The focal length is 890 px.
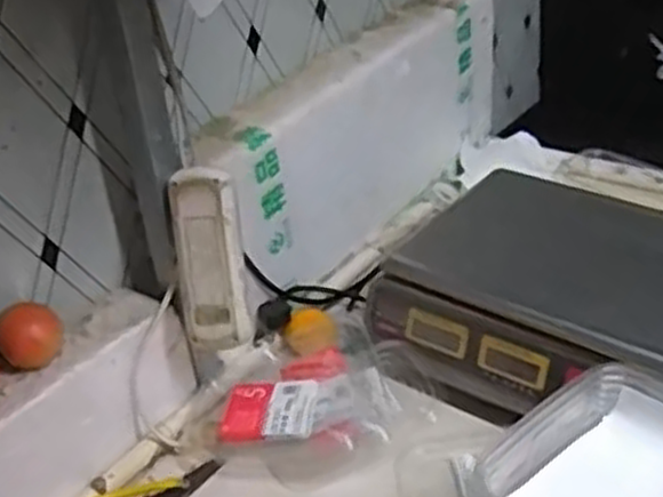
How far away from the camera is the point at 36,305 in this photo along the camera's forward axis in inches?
28.79

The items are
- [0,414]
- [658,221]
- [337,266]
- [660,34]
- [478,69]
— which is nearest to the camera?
[0,414]

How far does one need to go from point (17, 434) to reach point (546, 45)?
1.046m

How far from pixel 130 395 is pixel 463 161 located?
1.914ft

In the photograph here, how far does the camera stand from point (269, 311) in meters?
0.892

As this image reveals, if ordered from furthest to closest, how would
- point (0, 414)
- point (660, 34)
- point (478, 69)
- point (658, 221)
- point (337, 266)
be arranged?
point (660, 34) → point (478, 69) → point (337, 266) → point (658, 221) → point (0, 414)

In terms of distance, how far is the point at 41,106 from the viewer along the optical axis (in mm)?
710

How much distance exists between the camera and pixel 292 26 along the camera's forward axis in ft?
3.050

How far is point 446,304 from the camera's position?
80.1 centimetres

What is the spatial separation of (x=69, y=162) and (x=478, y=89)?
0.614 m

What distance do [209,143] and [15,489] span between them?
34.5 centimetres

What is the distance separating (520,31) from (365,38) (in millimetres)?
457

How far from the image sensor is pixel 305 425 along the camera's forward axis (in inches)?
30.03

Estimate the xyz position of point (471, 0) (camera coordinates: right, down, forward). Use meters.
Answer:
(0.173, -0.306, 1.095)

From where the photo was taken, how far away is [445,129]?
1.134 metres

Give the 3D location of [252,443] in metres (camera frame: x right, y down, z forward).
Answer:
(-0.069, 0.170, 0.774)

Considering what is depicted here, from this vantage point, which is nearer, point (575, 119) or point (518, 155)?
point (518, 155)

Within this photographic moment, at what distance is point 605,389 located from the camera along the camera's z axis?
573 millimetres

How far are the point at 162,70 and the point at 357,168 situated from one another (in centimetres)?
32.7

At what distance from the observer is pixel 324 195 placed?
0.943m

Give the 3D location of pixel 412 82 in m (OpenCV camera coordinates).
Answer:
(0.093, -0.192, 1.028)

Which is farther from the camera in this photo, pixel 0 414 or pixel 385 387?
pixel 385 387
